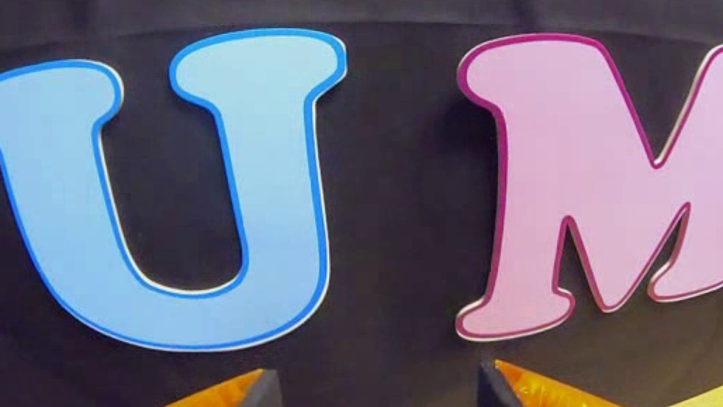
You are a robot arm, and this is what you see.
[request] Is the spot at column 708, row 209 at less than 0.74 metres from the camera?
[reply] yes
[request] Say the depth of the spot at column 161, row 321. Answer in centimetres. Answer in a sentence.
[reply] The depth of the spot at column 161, row 321 is 37.7 centimetres.
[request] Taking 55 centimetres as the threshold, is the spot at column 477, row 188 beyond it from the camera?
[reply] no
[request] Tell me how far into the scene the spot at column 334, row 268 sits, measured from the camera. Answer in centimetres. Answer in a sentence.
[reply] From the lens, the spot at column 334, row 268 is about 37.3 centimetres away.
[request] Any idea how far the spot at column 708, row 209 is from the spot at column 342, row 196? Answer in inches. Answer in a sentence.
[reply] Measured point to point, the spot at column 708, row 209 and the spot at column 342, row 196 are 14.4 inches apart.
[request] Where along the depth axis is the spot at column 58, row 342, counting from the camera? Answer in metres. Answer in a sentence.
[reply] From where the picture was taken, the spot at column 58, row 342 is about 0.407 metres away.
